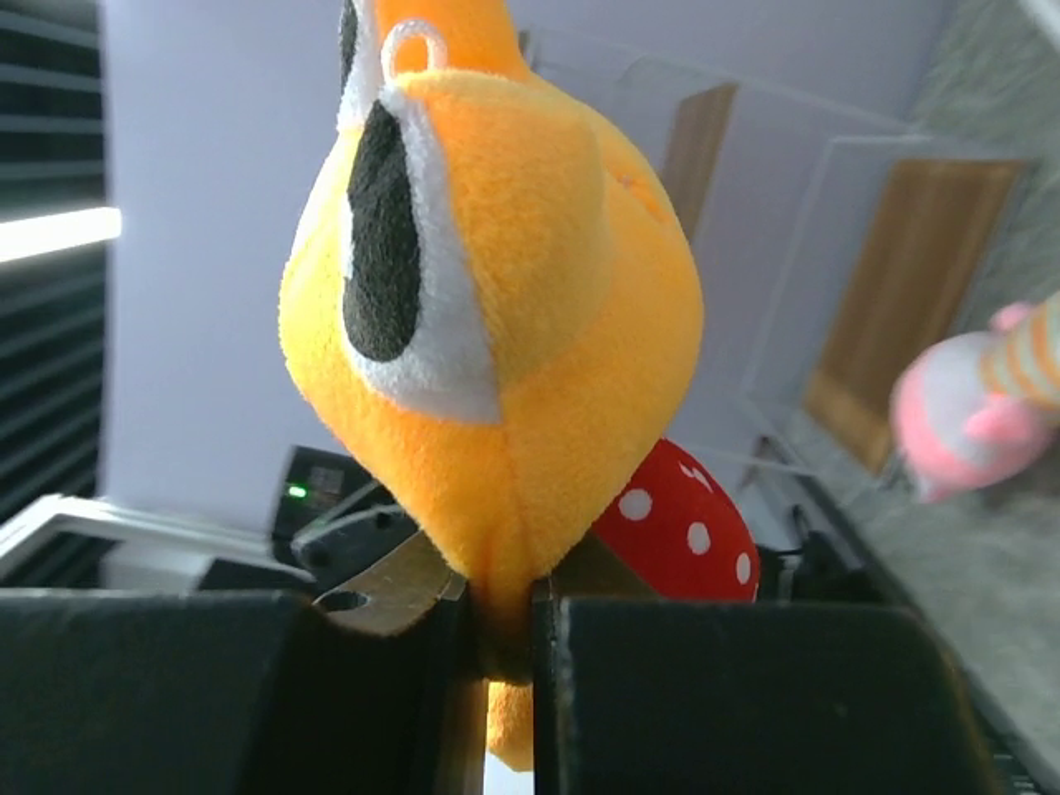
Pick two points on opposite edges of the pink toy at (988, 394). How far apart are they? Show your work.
Real size ≈ 9.7 cm
Opposite edges: (963, 335), (1021, 469)
Size in the image = sqrt((1021 - 963)^2 + (469 - 335)^2) = 146 px
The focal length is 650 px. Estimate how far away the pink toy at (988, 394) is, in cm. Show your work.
Distance = focal length * real size / size in the image = 650 * 9.7 / 146 = 43.2 cm
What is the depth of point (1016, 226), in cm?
51.1
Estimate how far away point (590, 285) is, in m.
0.09
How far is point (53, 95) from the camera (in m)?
2.31
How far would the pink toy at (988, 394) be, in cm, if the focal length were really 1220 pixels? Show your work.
Distance = focal length * real size / size in the image = 1220 * 9.7 / 146 = 81.1 cm
